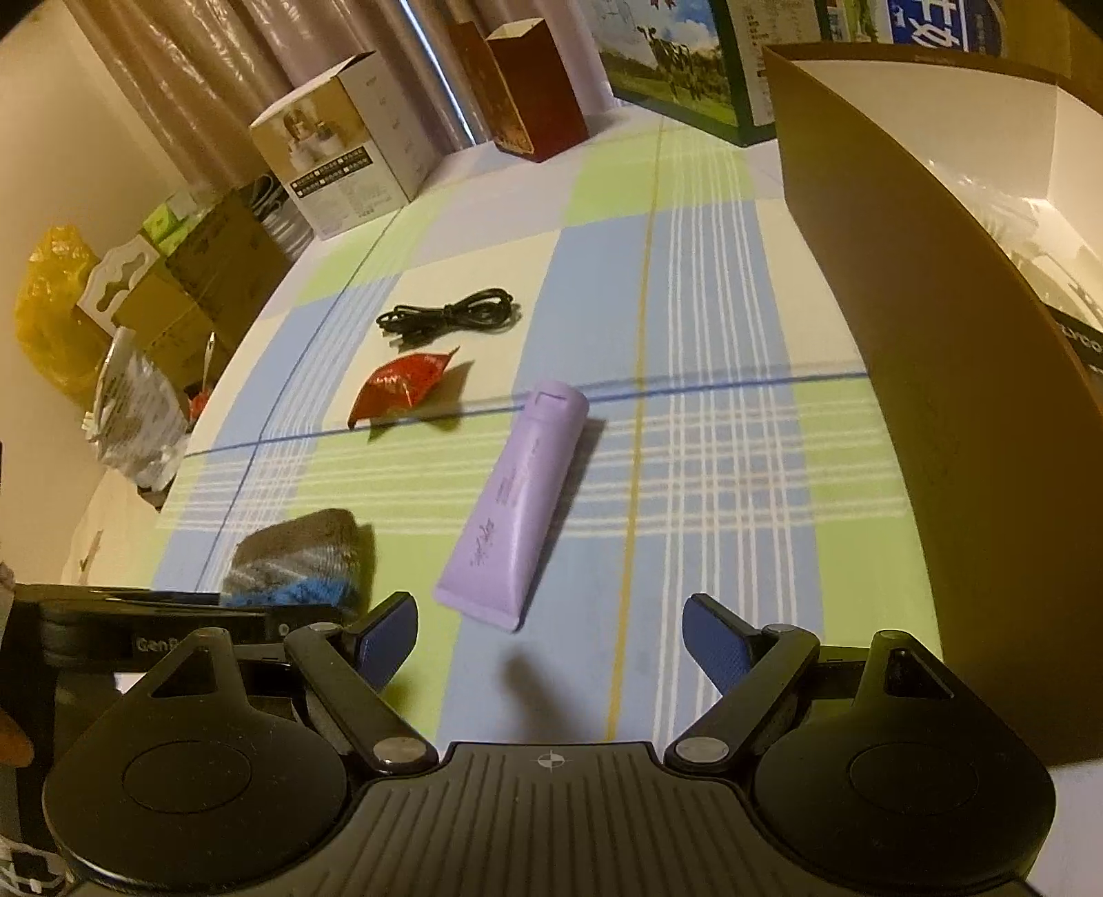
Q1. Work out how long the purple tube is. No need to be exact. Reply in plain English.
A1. Around 0.11m long.

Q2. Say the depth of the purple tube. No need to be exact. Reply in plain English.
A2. Somewhere near 0.21m.

